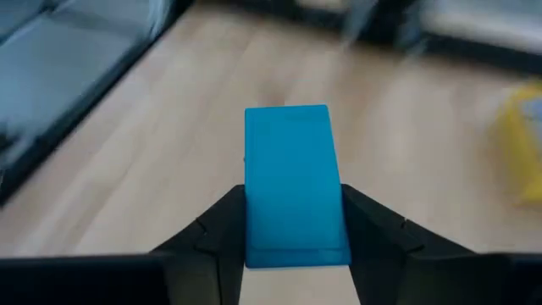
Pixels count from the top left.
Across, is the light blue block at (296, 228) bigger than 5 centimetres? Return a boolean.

False

